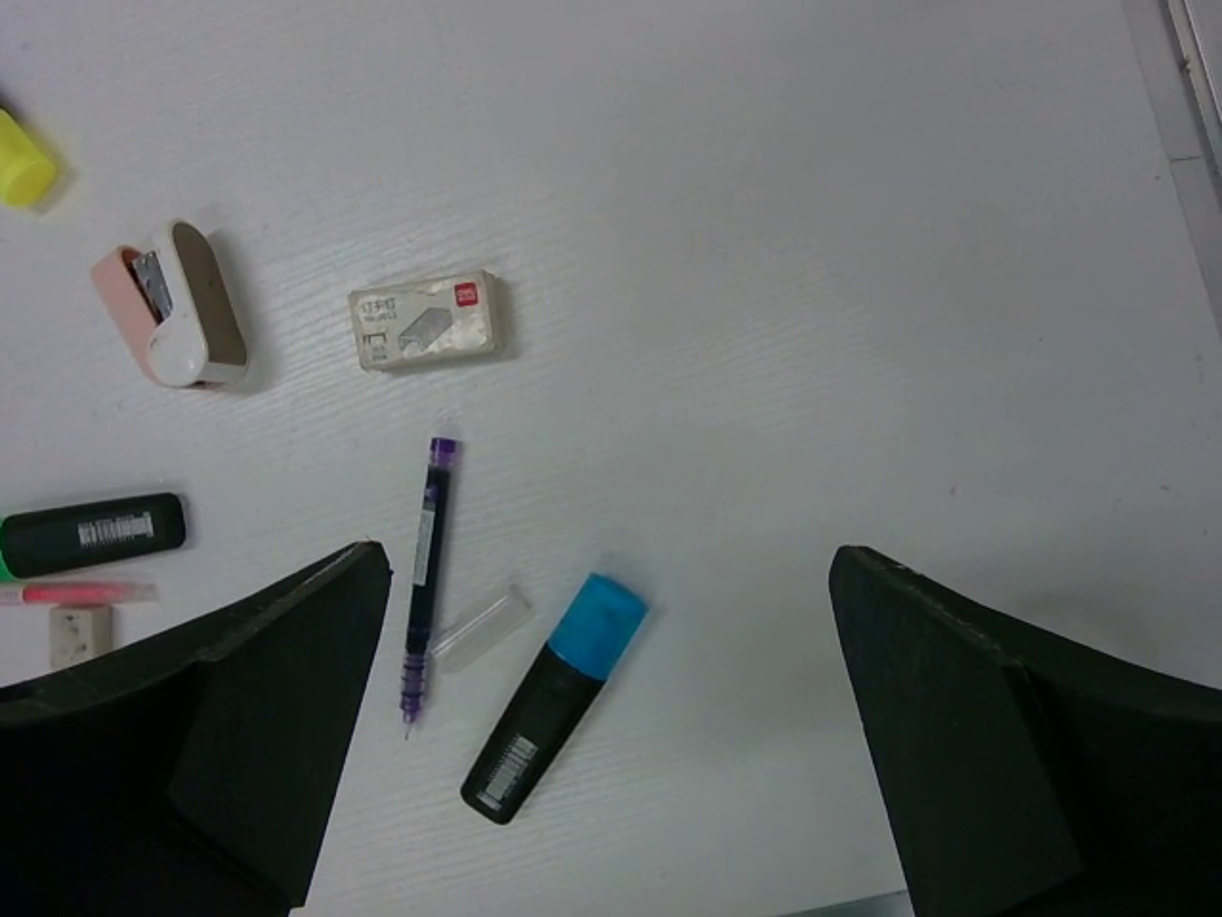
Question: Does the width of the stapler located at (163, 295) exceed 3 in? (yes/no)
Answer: no

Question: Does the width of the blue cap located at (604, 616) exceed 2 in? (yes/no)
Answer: no

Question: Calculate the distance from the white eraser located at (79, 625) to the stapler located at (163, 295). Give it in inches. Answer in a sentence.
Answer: A string stretched from the white eraser located at (79, 625) to the stapler located at (163, 295) would measure 5.7 in.

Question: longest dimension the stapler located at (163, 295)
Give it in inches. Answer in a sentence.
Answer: At full length, the stapler located at (163, 295) measures close to 2.3 in.

